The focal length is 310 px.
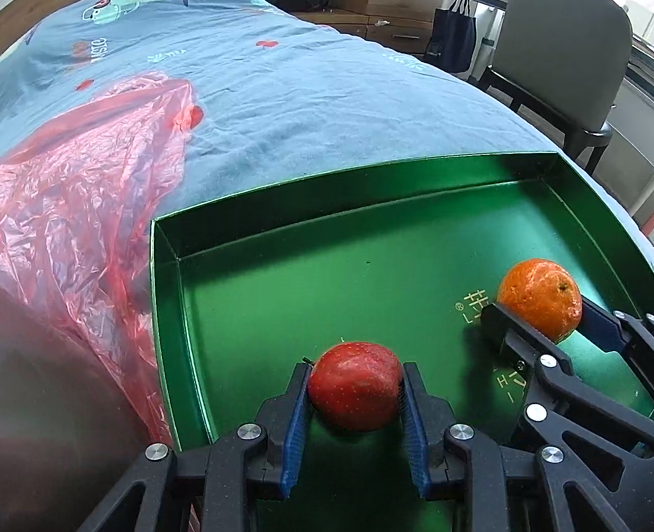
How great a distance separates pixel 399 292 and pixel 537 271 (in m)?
0.07

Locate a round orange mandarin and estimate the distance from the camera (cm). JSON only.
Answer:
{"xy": [540, 299], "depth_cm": 11.4}

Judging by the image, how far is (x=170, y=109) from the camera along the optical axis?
257 mm

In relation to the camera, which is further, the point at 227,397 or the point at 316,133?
the point at 316,133

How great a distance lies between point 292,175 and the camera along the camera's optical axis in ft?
0.65

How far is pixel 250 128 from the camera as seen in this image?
230 mm

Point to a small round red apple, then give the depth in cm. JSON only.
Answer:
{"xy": [355, 385], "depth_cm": 9.5}

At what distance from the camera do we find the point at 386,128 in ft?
0.79

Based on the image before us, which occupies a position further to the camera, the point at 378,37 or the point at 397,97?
the point at 378,37

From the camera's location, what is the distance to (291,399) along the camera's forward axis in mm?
91

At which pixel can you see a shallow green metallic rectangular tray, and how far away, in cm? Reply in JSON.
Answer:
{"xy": [300, 273], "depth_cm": 15.7}

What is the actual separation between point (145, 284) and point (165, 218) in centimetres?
3.9

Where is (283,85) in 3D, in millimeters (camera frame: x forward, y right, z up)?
(293, -49, 192)

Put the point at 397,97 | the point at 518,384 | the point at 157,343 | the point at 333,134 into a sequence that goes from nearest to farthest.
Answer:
the point at 157,343 → the point at 518,384 → the point at 333,134 → the point at 397,97

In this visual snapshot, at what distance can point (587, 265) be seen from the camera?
0.17m

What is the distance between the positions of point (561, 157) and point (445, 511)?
0.876 ft

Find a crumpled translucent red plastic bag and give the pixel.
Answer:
(71,193)

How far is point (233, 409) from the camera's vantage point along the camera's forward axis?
11.8 cm

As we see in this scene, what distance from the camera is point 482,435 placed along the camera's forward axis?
6.6 centimetres

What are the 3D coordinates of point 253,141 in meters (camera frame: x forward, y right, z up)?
(0.216, -0.056, 0.092)

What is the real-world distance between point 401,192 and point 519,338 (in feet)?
0.37
